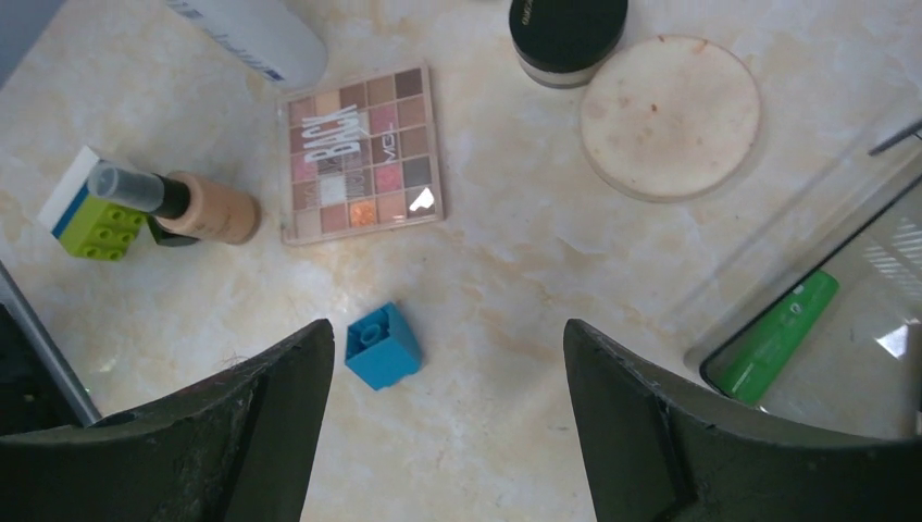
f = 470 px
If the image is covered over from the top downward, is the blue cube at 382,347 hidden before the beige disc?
no
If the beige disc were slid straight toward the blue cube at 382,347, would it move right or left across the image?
left
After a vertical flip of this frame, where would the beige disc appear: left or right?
right
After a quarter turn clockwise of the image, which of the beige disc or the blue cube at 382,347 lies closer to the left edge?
the blue cube
